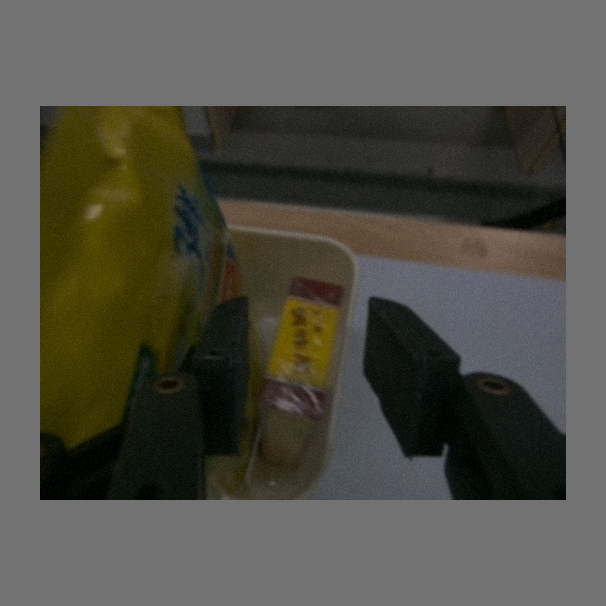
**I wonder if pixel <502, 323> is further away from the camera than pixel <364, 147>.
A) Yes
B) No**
B) No

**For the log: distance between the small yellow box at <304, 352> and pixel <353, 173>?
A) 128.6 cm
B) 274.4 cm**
A) 128.6 cm

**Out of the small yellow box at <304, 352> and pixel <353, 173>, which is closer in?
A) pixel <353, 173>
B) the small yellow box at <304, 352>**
B) the small yellow box at <304, 352>

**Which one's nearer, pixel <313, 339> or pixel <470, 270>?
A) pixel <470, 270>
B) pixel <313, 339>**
B) pixel <313, 339>

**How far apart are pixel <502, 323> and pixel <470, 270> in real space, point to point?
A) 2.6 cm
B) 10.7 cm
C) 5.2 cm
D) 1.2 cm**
C) 5.2 cm

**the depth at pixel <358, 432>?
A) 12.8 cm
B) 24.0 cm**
B) 24.0 cm

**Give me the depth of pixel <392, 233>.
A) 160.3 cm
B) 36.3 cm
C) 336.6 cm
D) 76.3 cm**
B) 36.3 cm

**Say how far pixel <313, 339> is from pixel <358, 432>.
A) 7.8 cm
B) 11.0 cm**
B) 11.0 cm

